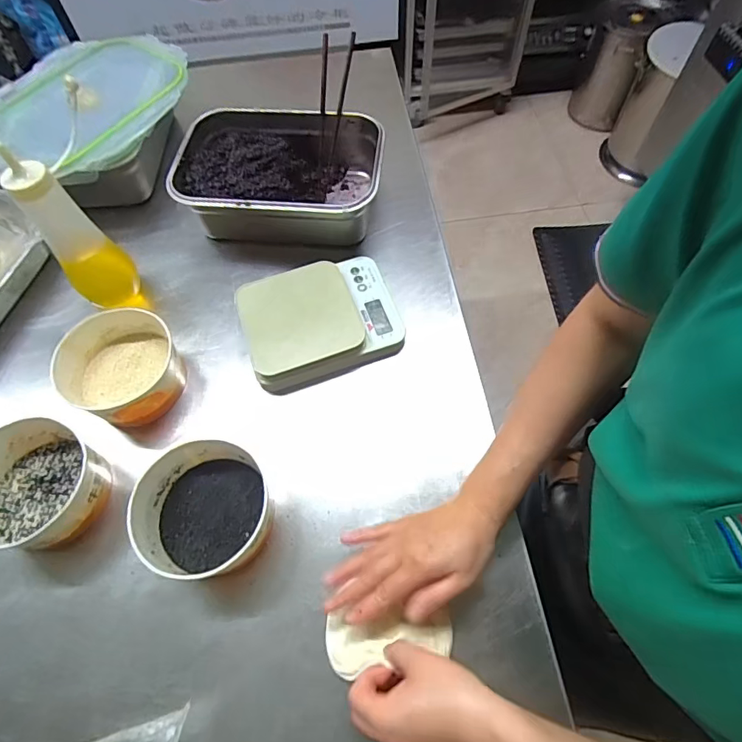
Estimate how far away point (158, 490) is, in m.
0.441
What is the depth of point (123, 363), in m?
0.524
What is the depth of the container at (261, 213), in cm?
69.3
